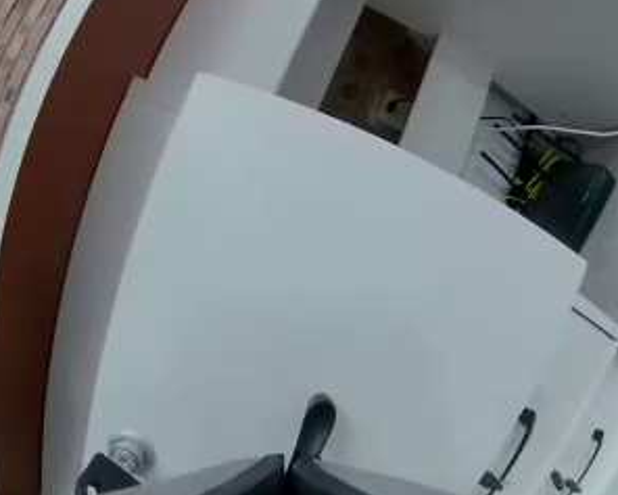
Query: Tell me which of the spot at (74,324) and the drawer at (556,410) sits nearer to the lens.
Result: spot at (74,324)
